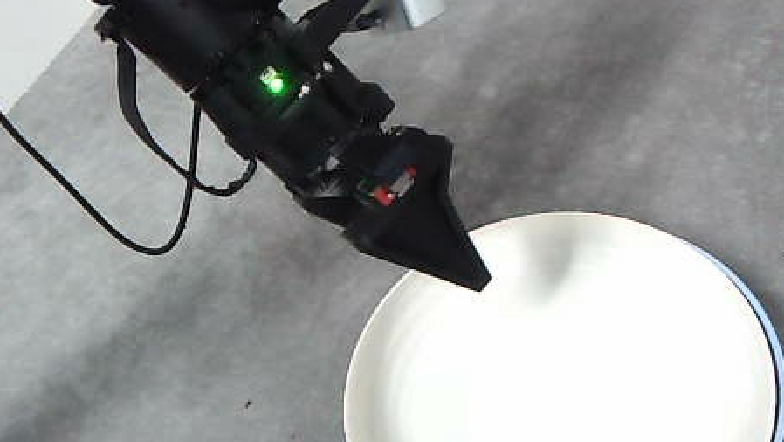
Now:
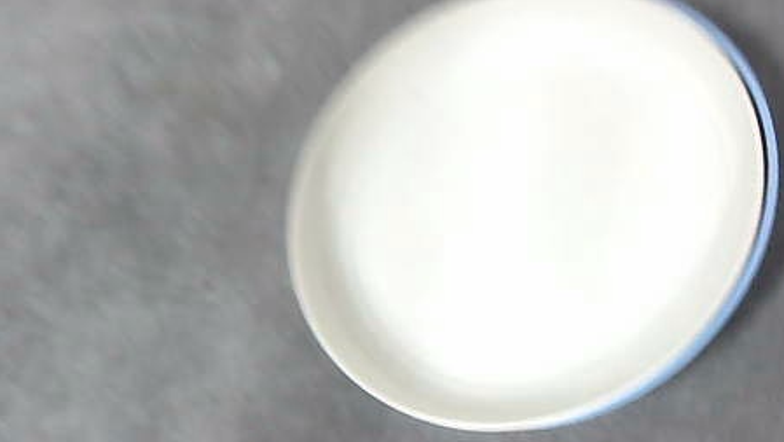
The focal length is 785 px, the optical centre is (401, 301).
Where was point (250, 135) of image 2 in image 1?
[320, 281]
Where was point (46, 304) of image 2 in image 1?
[86, 386]
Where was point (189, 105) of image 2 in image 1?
[270, 243]
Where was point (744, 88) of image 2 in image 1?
[766, 344]
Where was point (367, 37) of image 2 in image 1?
hidden
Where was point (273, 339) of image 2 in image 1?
out of view
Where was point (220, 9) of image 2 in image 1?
hidden
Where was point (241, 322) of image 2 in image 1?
out of view
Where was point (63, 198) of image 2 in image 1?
[131, 295]
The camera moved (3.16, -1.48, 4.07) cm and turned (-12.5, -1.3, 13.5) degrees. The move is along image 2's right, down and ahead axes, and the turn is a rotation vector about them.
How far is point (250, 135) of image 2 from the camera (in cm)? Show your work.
In image 1: (320, 281)
Lens distortion: small
Corrected for the turn = (320, 281) rotated by (12.5, 1.3, -13.5) degrees = (313, 126)
Shift in x = 313 - 250 = 63 px
Pixels from centre = 313 - 401 = -88 px
Depth = (focal length × move right - pixels from centre × move ahead) / shift = (785 × 3.16 - (-88) × 4.07) / 63 = (2480.6 - (-358.16)) / 63 = 2838.76 / 63 = 45.1 cm
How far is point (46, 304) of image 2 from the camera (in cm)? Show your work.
In image 1: (86, 386)
Lens distortion: small
Corrected for the turn = (86, 386) rotated by (12.5, 1.3, -13.5) degrees = (117, 284)
Shift in x = 117 - 46 = 71 px
Pixels from centre = 117 - 401 = -284 px
Depth = (focal length × move right - pixels from centre × move ahead) / shift = (785 × 3.16 - (-284) × 4.07) / 71 = (2480.6 - (-1155.88)) / 71 = 3636.48 / 71 = 51.2 cm
